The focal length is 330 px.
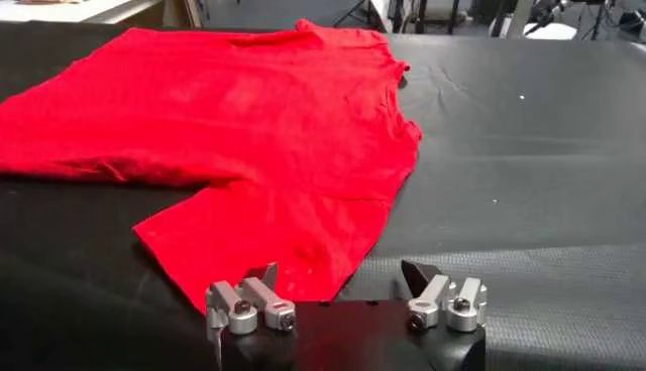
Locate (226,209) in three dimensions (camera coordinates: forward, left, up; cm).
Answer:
(27.0, 8.0, -1.5)

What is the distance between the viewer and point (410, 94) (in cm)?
43.7

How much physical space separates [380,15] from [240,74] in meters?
2.824

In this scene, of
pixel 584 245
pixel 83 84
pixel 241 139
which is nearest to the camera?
pixel 584 245

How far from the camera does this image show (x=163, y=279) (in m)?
0.237

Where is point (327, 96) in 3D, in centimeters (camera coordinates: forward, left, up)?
(40.5, -0.3, 11.6)

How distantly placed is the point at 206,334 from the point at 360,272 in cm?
11.0

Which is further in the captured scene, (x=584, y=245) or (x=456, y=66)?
(x=456, y=66)

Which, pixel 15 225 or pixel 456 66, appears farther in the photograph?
pixel 456 66

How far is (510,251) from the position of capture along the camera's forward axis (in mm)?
251

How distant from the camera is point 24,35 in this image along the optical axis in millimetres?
624

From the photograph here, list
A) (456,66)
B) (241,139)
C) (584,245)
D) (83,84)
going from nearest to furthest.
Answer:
(584,245)
(241,139)
(83,84)
(456,66)

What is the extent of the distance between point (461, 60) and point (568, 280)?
0.391 meters

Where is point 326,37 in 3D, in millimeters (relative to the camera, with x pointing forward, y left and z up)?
(535, -2, 248)

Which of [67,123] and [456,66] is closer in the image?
[67,123]

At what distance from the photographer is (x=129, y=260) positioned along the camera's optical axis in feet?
0.822

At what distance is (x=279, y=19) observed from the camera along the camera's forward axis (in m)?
3.383

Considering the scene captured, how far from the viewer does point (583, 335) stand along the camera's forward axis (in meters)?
0.204

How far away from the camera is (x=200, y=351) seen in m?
0.201

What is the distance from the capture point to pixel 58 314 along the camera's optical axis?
8.64 inches

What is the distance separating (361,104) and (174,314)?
0.289m

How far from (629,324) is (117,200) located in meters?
0.398

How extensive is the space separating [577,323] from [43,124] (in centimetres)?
52.1
